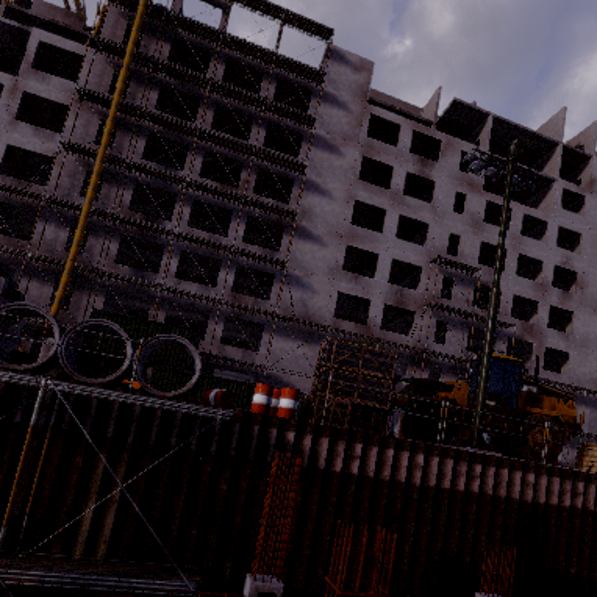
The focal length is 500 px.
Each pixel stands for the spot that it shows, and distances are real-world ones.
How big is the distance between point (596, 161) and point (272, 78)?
3233 centimetres

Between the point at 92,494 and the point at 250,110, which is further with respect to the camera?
the point at 250,110

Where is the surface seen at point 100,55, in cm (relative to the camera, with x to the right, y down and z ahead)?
(-1372, -1699, 4136)

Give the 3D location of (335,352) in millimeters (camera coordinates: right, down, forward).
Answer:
(1175, 1700, 15388)

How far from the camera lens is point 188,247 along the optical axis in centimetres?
3904

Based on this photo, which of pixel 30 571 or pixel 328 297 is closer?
pixel 30 571

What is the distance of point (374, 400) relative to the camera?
15.3 metres

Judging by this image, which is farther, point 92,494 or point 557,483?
point 557,483

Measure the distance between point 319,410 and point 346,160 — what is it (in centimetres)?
3228

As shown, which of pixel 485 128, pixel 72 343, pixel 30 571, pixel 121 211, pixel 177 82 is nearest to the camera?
pixel 30 571

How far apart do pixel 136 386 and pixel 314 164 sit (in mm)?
23109

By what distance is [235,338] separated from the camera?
4938 cm

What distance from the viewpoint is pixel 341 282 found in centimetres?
4069

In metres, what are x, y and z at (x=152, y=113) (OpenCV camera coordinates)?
(-9.83, -12.58, 39.16)

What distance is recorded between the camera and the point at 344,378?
1528 cm

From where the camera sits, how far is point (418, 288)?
4352cm

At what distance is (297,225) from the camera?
41.1 metres

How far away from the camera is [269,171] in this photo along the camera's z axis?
4178 cm

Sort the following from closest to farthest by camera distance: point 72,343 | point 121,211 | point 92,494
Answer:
point 92,494 < point 72,343 < point 121,211

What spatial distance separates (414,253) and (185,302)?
62.4ft

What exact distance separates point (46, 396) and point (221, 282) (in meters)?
26.3

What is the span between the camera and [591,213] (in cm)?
4754

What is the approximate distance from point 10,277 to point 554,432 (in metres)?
19.7
